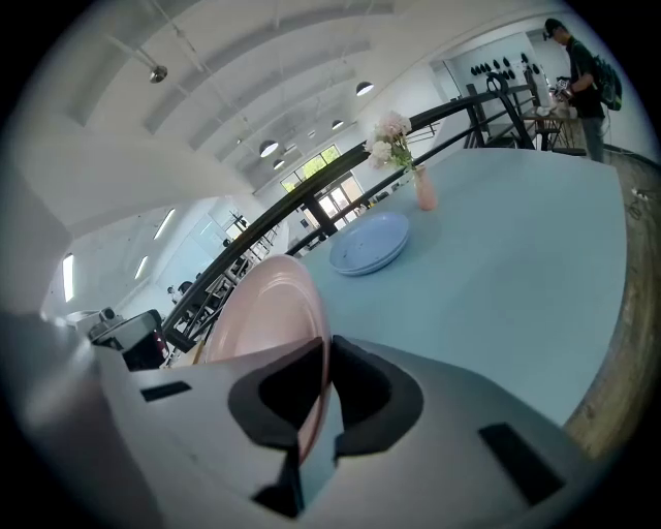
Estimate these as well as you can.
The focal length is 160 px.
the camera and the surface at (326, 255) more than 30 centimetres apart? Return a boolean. True
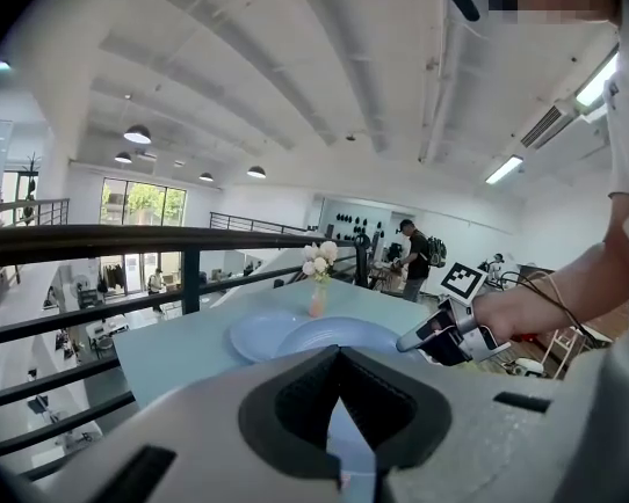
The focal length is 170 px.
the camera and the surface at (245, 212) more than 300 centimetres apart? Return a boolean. True
